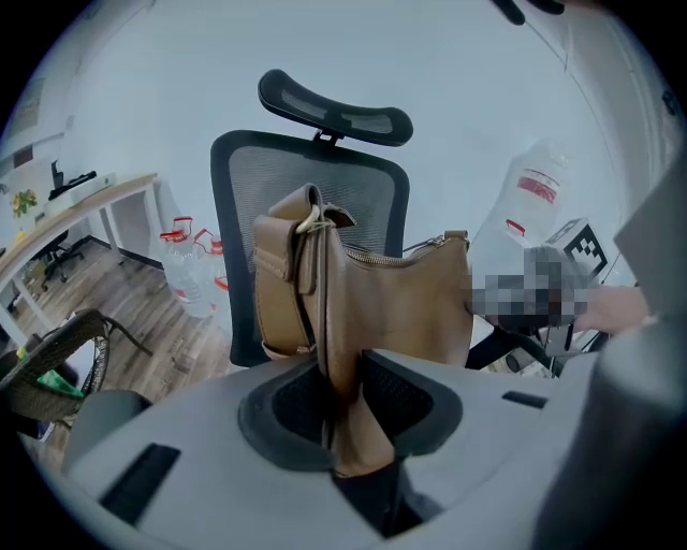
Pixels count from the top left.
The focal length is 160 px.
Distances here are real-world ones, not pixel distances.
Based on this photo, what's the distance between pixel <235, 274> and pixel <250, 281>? About 3.3 cm
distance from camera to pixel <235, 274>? About 27.5 cm
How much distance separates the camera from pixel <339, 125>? About 28.0 cm
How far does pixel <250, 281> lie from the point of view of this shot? About 29.5 cm
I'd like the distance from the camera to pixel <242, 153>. About 27.9 cm
